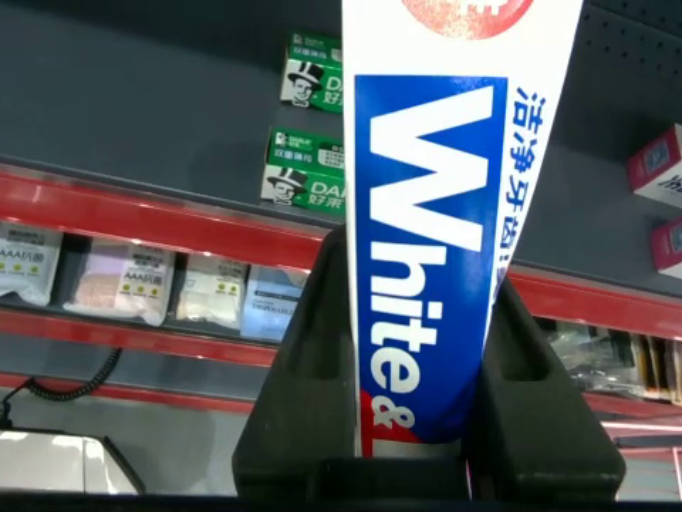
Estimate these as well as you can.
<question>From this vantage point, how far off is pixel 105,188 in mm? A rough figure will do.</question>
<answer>321 millimeters.</answer>
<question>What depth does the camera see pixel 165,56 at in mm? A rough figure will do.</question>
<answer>381 millimeters.</answer>
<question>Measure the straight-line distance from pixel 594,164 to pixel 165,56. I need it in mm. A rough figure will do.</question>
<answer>416 millimeters.</answer>
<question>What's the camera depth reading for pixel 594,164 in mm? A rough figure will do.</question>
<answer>464 millimeters.</answer>
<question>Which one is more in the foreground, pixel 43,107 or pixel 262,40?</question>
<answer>Pixel 43,107.</answer>
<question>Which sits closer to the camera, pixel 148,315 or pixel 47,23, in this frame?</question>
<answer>Pixel 47,23.</answer>
